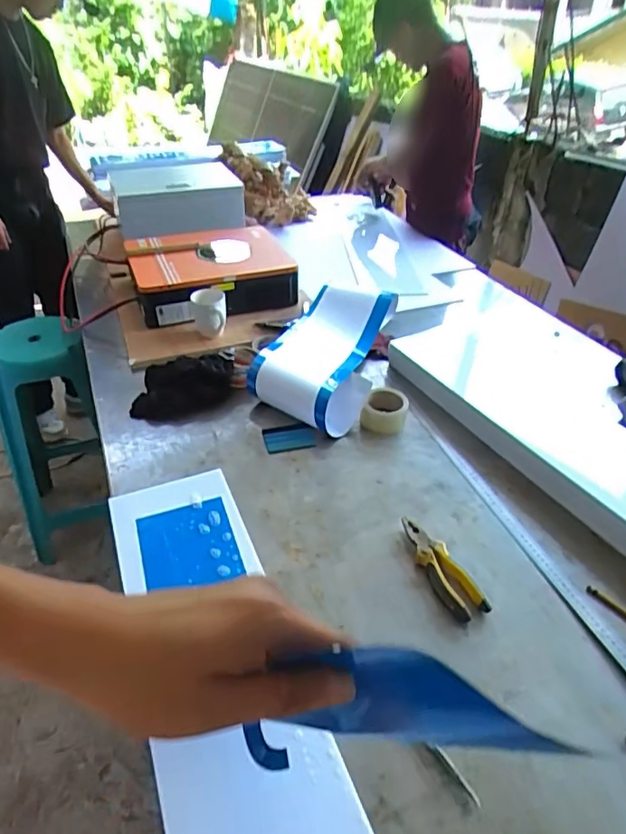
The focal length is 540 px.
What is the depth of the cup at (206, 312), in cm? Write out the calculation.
Opposite edges: (209, 288), (209, 338)
Real size parallel to the image plane ≈ 12.6 cm
Size in the image = 338 − 288 = 50 px
Depth = focal length × real size / size in the image = 540 × 12.6 / 50 = 136.1 cm
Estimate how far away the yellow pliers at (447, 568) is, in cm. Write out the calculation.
Opposite edges: (401, 521), (471, 616)
Real size parallel to the image plane ≈ 18.2 cm
Size in the image = √((471 − 401)² + (616 − 521)²) = 118 px
Depth = focal length × real size / size in the image = 540 × 18.2 / 118 = 83.3 cm
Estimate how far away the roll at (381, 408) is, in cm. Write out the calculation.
Opposite edges: (360, 412), (407, 412)
Real size parallel to the image plane ≈ 9.7 cm
Size in the image = 407 − 360 = 47 px
Depth = focal length × real size / size in the image = 540 × 9.7 / 47 = 111.4 cm
